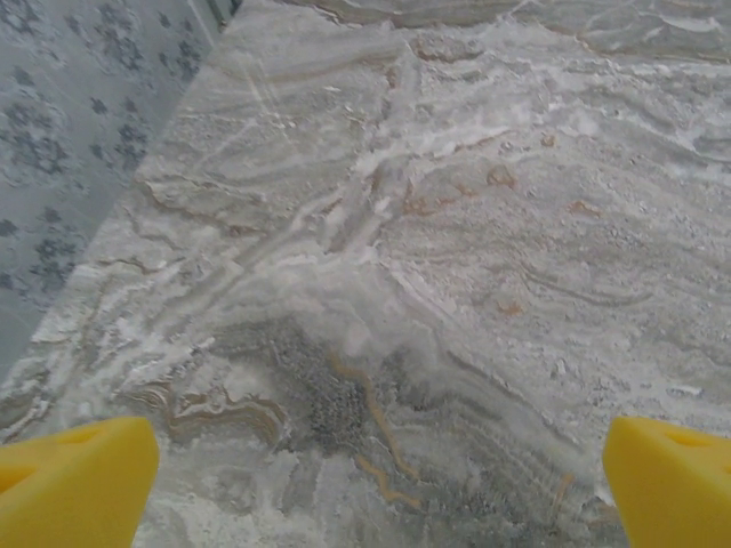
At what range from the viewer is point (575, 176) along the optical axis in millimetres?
214

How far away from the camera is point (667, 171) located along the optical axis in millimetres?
204

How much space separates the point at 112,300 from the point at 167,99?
0.242 metres

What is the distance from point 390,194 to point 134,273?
0.146 m

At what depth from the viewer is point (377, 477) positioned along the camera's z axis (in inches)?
6.38

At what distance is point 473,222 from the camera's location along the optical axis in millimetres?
213

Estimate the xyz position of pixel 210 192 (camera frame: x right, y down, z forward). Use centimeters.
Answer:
(-9.1, -4.9, 26.6)

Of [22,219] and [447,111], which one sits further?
[22,219]

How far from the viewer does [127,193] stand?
286 mm

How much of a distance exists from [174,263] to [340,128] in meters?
0.125

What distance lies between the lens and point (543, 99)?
0.246 meters

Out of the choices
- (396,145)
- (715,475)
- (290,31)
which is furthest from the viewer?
(290,31)

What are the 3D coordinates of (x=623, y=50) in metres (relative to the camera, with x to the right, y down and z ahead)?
(0.149, -0.128, 0.254)

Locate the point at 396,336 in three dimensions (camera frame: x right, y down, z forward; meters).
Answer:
(0.014, 0.026, 0.190)

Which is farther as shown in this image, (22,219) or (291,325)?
(22,219)

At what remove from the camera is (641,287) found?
0.179 m

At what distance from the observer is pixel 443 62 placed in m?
0.284

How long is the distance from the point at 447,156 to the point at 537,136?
0.156ft

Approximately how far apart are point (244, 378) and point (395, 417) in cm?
6.9

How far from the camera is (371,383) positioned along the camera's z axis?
0.182 metres

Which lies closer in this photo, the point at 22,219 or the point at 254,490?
the point at 254,490

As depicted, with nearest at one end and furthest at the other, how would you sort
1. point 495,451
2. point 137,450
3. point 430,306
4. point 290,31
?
point 137,450 → point 495,451 → point 430,306 → point 290,31

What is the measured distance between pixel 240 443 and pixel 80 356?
0.105 m
